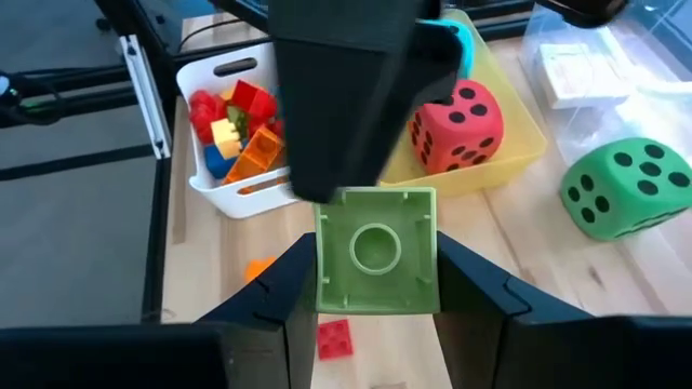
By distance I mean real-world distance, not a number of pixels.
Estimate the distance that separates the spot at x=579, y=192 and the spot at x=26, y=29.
Around 291.6 cm.
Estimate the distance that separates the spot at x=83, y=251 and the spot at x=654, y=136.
Around 165.1 cm.
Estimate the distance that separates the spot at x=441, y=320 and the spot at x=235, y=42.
Around 58.1 cm.
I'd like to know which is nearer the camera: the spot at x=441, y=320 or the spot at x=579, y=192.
That would be the spot at x=441, y=320.
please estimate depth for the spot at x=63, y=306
Depth: 121.1 cm.
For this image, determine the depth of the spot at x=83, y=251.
Roughly 131.5 cm from the viewpoint.
